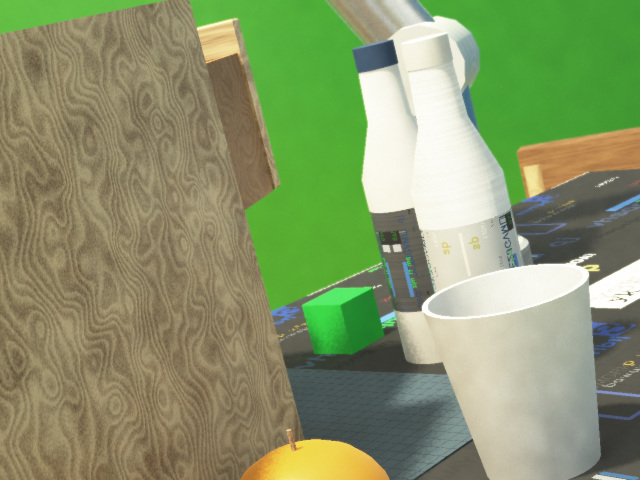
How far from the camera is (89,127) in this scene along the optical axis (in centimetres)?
59.7

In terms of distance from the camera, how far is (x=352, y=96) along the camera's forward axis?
4.149 meters

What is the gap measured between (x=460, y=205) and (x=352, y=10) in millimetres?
310

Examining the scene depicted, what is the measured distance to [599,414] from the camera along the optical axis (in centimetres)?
76.2

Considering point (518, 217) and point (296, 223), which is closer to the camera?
point (518, 217)

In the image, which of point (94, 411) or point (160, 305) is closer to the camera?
point (94, 411)

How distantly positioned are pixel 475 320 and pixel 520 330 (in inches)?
0.91

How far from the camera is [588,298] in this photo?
67.9 centimetres

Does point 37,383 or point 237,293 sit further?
point 237,293

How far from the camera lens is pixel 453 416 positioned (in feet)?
2.675

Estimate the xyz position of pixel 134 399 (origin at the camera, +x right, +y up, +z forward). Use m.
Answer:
(-0.085, -0.073, 0.593)

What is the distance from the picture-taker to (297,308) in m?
1.204

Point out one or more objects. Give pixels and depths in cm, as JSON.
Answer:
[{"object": "cup", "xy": [522, 368], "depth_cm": 66.1}]

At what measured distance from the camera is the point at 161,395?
2.029 ft

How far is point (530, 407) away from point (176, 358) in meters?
0.183

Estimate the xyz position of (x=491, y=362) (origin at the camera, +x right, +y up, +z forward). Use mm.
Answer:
(88, -63, 663)

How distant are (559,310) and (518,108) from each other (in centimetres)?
372.3

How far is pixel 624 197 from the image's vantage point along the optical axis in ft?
4.348
